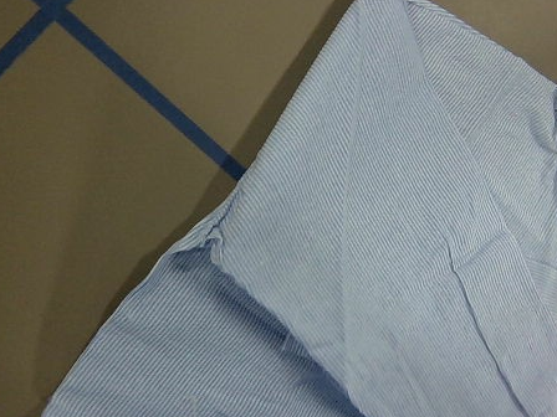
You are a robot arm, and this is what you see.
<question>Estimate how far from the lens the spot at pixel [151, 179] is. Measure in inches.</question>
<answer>13.7 inches from the camera.</answer>
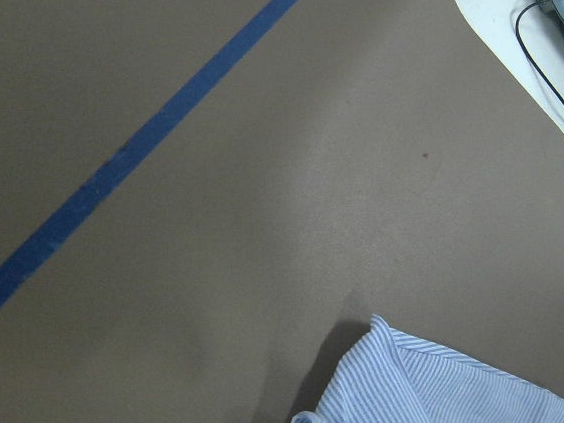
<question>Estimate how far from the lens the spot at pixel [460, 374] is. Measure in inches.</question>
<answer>10.0 inches from the camera.</answer>
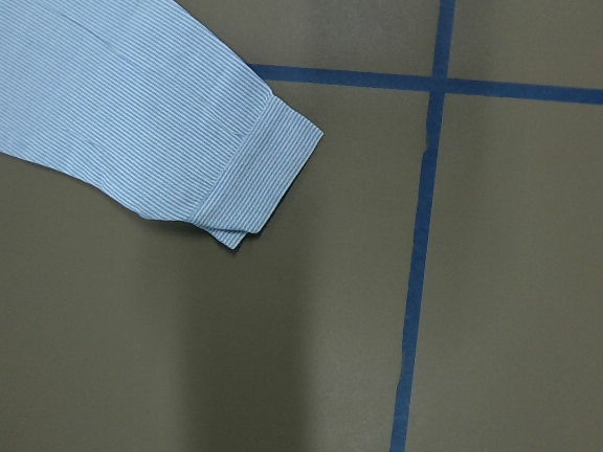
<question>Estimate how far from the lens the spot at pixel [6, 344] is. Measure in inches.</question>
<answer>13.9 inches from the camera.</answer>
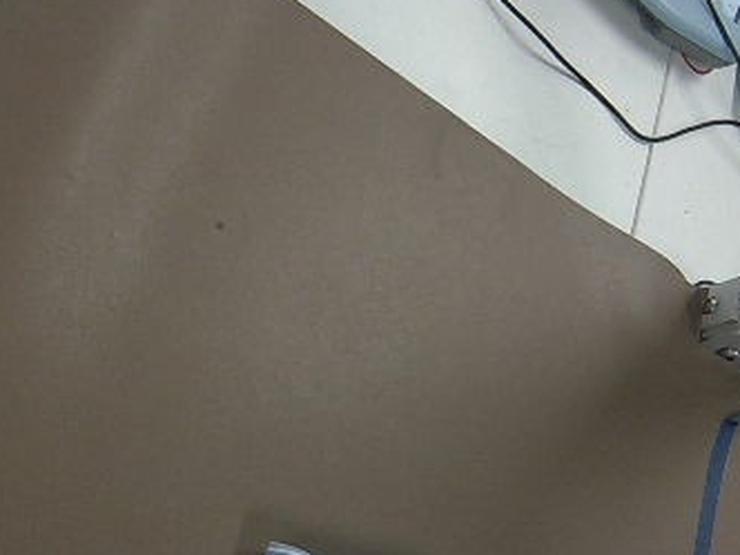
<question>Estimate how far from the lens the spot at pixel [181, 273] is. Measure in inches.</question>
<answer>15.0 inches from the camera.</answer>
